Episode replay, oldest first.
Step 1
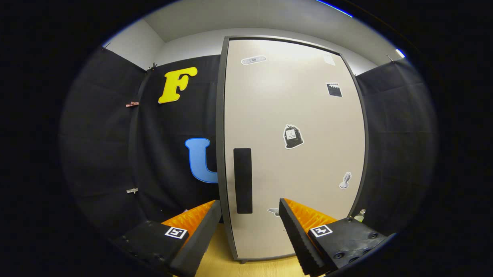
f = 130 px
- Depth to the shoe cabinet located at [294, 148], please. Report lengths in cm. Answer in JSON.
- {"answer_cm": 23.9}
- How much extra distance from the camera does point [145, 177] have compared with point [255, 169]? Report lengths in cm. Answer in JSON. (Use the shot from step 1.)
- {"answer_cm": 41.1}
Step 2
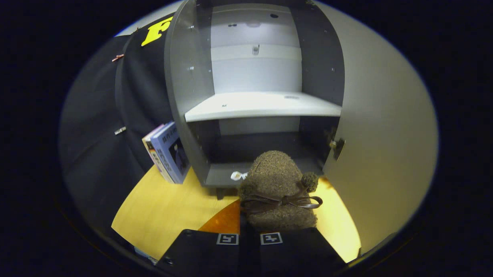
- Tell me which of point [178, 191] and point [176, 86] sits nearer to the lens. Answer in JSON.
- {"answer": "point [176, 86]"}
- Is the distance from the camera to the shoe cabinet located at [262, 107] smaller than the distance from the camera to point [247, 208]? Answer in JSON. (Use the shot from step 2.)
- {"answer": false}
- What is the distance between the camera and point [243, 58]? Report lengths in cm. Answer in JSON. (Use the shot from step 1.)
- {"answer_cm": 24.5}
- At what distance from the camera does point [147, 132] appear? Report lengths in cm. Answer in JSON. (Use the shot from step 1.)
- {"answer_cm": 68.2}
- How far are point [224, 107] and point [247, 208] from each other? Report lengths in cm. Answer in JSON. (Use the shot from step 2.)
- {"answer_cm": 21.7}
